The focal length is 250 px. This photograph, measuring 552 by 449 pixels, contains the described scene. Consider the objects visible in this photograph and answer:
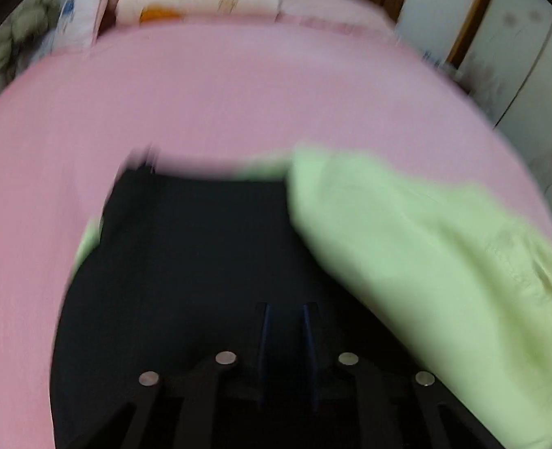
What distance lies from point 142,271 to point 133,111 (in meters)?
0.257

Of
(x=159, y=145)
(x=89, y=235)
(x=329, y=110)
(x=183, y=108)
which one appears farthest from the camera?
(x=329, y=110)

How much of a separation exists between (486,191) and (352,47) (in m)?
0.673

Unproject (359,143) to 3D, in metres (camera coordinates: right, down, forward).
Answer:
(0.102, -0.102, 0.288)

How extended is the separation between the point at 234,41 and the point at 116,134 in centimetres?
44.7

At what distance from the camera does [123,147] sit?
23.0 centimetres

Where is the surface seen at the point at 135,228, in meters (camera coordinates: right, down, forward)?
(-0.093, 0.001, 0.149)

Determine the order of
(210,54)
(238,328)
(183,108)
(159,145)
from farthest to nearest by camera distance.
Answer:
(210,54), (183,108), (159,145), (238,328)

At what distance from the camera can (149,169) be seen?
0.185 meters

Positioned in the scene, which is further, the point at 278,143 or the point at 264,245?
the point at 278,143

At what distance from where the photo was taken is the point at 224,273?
0.448ft

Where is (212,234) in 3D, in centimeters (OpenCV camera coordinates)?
(-3.9, 0.6, 15.2)

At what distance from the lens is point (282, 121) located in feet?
0.947

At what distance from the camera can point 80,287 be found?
0.119 m

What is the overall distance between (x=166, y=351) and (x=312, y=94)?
38.2cm

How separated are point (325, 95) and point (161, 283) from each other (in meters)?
0.364

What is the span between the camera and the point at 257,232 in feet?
0.516

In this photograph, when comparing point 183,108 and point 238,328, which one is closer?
point 238,328

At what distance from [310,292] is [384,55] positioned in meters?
0.953

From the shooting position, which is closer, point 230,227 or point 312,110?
point 230,227

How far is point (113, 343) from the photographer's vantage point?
0.103m

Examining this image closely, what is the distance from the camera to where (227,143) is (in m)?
0.249

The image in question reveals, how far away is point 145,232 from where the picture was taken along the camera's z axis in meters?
0.147
